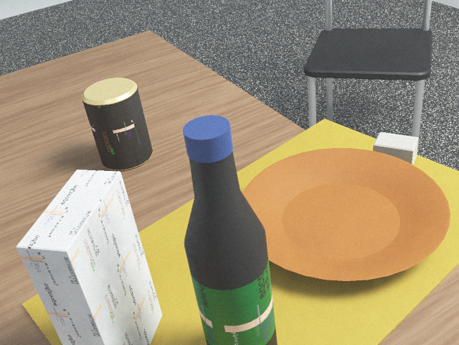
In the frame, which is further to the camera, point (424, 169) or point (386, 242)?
point (424, 169)

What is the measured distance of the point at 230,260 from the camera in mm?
356

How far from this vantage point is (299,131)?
0.758m

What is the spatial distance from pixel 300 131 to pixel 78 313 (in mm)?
463

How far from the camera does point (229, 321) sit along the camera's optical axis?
15.36 inches

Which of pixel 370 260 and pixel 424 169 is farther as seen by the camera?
pixel 424 169

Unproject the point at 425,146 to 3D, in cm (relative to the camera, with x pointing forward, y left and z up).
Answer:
(222.3, -83.2, 11.1)

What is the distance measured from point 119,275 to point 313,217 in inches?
10.06

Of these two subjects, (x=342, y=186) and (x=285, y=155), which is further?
(x=285, y=155)

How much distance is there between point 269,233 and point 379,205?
134 mm

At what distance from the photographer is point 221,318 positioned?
390 mm

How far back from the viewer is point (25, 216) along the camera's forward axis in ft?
2.194

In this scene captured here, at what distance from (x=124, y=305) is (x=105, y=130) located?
1.043ft

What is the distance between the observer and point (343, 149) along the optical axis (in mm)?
659

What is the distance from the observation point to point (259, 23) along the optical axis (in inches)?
144.98

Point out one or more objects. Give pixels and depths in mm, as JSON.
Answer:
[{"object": "can", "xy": [117, 123], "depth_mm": 682}, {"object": "bottle", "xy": [226, 243], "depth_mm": 353}]

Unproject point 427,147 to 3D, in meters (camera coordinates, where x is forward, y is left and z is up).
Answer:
(2.213, -0.835, 0.105)

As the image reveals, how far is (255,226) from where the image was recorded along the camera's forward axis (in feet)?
1.200
